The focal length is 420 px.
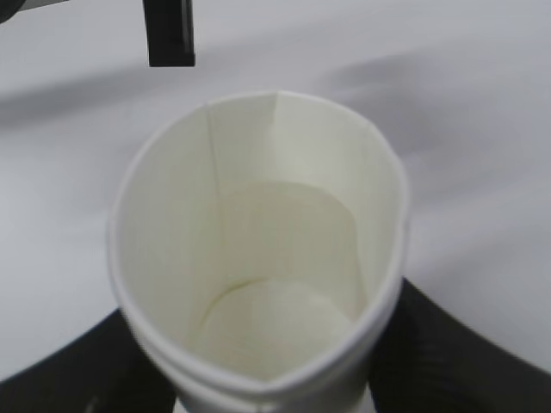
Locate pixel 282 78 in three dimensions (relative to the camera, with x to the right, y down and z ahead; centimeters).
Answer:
(0.5, -10.5, 39.7)

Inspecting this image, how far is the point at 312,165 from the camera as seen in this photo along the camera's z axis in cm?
12.6

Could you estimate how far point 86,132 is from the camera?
1.217ft

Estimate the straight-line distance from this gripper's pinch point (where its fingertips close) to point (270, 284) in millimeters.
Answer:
45

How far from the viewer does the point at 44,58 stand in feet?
1.620

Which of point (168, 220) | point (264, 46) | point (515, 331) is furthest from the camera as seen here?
point (264, 46)

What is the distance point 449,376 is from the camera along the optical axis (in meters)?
0.065

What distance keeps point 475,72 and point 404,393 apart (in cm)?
34.4

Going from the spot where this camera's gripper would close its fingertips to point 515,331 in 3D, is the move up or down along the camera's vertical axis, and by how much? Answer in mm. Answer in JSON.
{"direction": "down", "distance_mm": 41}

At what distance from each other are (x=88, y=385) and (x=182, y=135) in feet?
0.208

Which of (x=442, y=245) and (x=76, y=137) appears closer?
(x=442, y=245)

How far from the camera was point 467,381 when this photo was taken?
6.3 cm

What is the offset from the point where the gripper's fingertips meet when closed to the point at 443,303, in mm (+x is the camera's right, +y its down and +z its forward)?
(85, 31, 94)

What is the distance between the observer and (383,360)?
0.094 metres

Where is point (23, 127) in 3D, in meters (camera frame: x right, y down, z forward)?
(-0.231, -0.058, 0.388)

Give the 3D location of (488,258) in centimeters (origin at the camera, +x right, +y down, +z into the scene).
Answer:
(11.4, 3.7, 23.1)

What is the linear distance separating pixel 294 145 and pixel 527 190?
203 mm

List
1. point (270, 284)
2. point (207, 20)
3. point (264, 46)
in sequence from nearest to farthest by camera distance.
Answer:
point (270, 284), point (264, 46), point (207, 20)

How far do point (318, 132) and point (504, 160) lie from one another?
0.706ft

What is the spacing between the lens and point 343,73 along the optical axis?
0.390 metres

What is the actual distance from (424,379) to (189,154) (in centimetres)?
7.6

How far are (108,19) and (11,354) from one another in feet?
1.534

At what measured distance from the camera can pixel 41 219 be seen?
297 mm

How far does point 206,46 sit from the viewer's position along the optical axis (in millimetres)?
469

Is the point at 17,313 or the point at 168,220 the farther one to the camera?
the point at 17,313

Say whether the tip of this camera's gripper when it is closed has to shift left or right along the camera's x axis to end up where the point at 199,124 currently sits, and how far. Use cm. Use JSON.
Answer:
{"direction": "left", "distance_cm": 2.0}

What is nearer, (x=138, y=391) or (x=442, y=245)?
(x=138, y=391)
